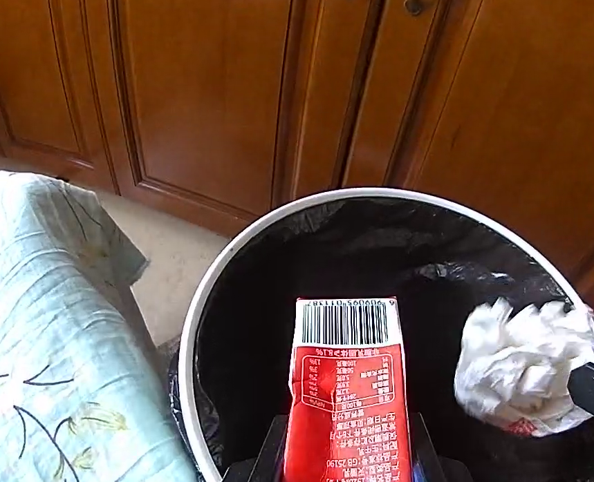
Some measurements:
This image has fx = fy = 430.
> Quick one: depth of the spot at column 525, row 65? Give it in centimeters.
37.8
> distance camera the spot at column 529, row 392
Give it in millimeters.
135
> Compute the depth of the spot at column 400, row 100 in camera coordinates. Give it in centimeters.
47.6
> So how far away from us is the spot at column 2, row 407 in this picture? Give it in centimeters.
15.4
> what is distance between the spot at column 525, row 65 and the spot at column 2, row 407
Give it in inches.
20.0
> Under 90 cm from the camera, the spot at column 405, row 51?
yes
